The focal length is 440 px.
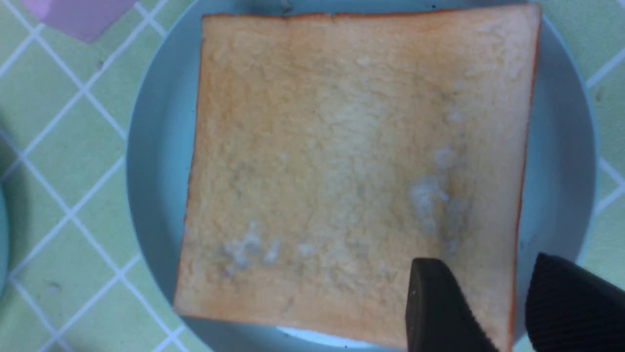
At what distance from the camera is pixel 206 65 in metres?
0.17

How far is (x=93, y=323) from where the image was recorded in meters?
0.22

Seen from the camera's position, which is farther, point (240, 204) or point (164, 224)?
point (164, 224)

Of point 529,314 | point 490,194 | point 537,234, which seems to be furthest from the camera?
point 537,234

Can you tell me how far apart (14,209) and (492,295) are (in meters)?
0.23

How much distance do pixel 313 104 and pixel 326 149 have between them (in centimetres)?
1.7

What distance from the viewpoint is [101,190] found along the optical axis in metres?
0.22

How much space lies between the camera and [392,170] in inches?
6.12

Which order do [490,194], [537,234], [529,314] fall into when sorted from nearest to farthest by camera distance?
[529,314], [490,194], [537,234]

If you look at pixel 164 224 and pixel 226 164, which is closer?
pixel 226 164

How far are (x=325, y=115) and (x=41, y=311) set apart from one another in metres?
0.18

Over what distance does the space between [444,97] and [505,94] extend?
2.0 centimetres

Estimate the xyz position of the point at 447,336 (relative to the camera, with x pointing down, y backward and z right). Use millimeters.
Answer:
(30, -86, 26)

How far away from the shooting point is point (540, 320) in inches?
4.24

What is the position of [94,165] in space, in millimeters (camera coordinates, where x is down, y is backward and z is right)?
(-8, -223, -111)

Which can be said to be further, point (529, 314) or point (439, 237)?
point (439, 237)

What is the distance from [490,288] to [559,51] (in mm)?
94

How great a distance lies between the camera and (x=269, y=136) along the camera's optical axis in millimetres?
161

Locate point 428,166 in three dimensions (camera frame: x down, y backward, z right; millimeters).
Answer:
(-5, -154, 40)

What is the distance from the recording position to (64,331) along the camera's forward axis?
0.742 ft

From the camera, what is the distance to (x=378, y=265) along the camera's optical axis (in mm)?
156

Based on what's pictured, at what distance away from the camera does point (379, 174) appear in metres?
0.16

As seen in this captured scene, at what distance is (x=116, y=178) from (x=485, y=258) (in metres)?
0.17
